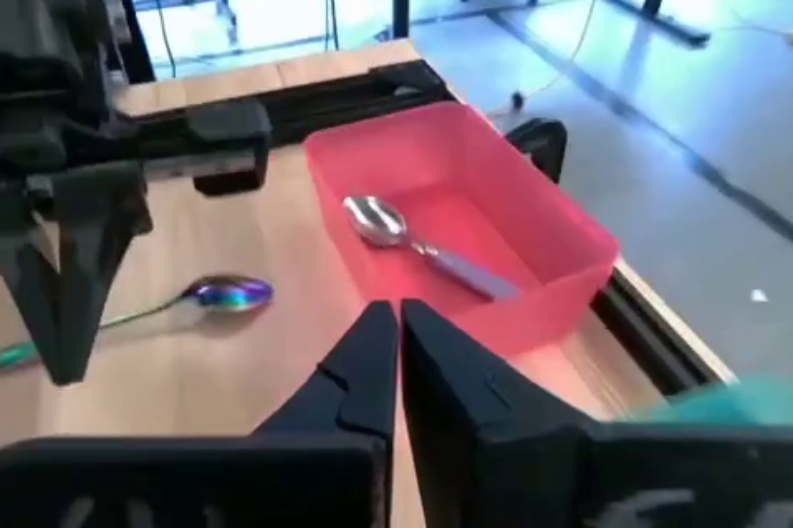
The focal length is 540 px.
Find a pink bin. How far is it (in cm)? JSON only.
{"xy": [424, 156], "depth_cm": 41.6}
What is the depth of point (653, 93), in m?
2.248
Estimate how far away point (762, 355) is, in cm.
127.7
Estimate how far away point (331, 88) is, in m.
0.531
